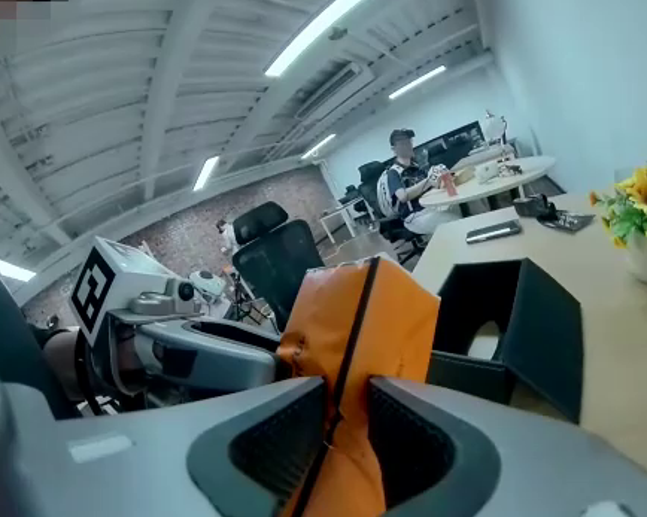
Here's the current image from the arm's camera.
Please verify whether the lens is less than 200 cm from the surface at (357, 221). (yes/no)
Answer:
No
Is the surface at (301, 301) less than 6 cm away from where the picture was taken? (yes/no)
Answer:
No
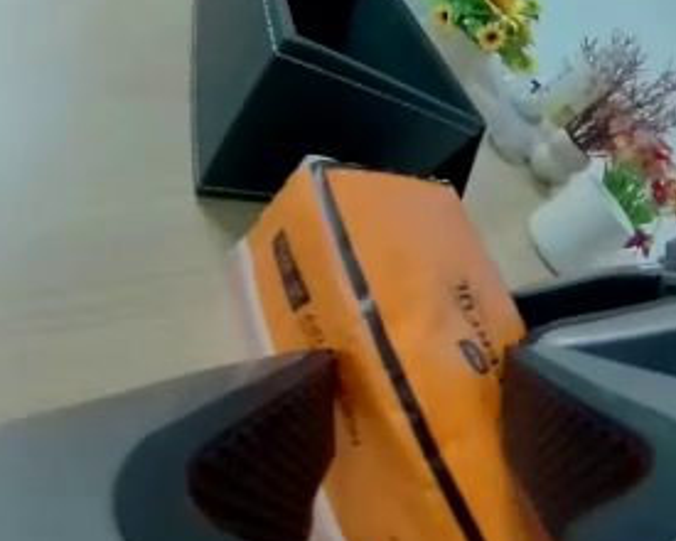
Please verify whether the lens is less than 8 cm from the surface at (242, 315). (yes/no)
Answer:
No
Is the surface at (79, 136) less than 29 cm away from where the picture was taken? (yes/no)
Answer:
Yes
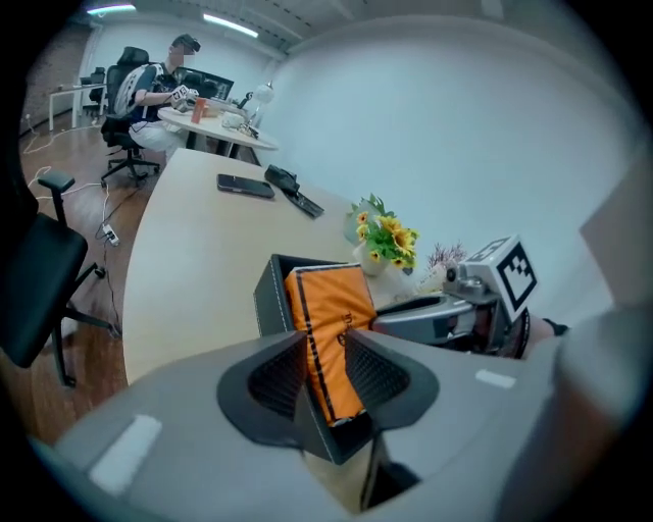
Please verify whether the lens is less than 90 cm from the surface at (271, 129). (yes/no)
Answer:
No
Is the surface at (441, 309) less than 27 cm away from where the picture was taken? (yes/no)
Answer:
Yes
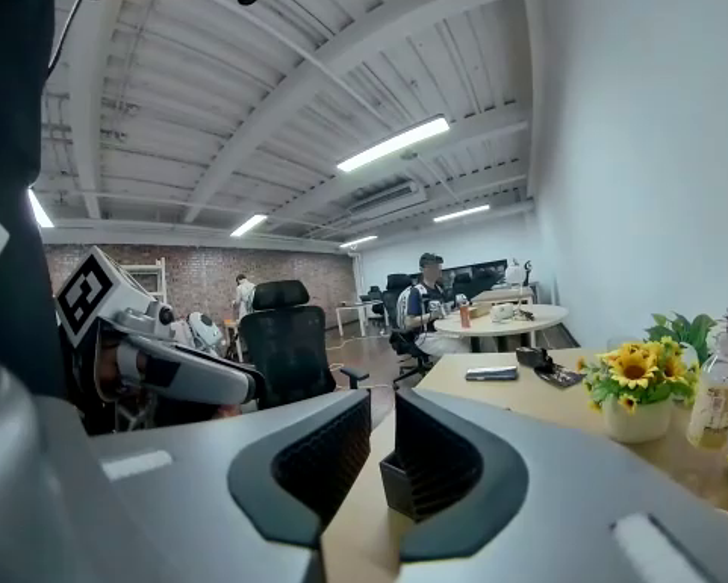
Please verify whether the lens is less than 300 cm from the surface at (333, 244). (yes/no)
Answer:
No
Is the surface at (389, 265) less than 300 cm away from where the picture was taken? (yes/no)
Answer:
No
